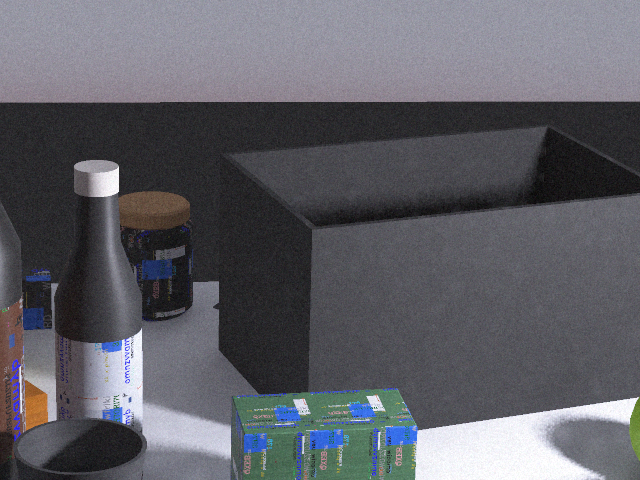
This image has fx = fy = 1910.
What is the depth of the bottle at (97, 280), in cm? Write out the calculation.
Real size ≈ 17.7 cm
Edges: (96, 160), (99, 417)
Size in pixels = √((99 - 96)² + (417 - 160)²) = 257 px
Distance = focal length × real size / size in pixels = 1910 × 17.7 / 257 = 131.5 cm
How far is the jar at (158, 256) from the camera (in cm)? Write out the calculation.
Real size ≈ 11.4 cm
Edges: (154, 191), (162, 320)
Size in pixels = √((162 - 154)² + (320 - 191)²) = 129 px
Distance = focal length × real size / size in pixels = 1910 × 11.4 / 129 = 168.8 cm
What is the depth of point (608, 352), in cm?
149.6
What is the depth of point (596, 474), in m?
1.387
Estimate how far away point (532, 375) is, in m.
1.475
